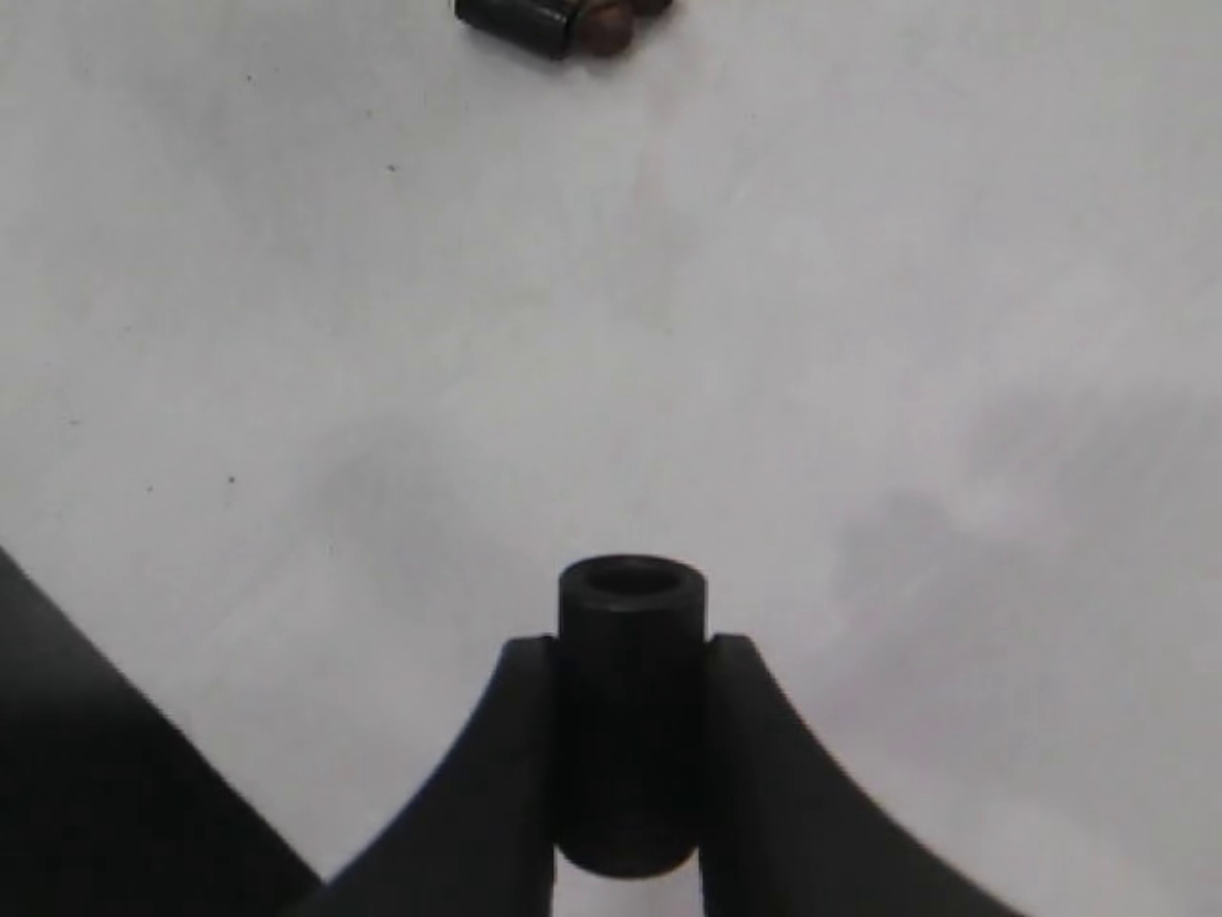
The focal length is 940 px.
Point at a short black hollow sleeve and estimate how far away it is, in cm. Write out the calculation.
Pixel: (631, 736)
Opposite edges: (631, 554), (631, 877)
Size in the image = 877 - 554 = 323 px
True size ≈ 3.6 cm
Depth = focal length · true size / size in the image = 940 · 3.6 / 323 = 10.5 cm
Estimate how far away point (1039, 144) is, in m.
0.294
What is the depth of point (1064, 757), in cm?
28.1
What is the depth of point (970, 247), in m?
0.291
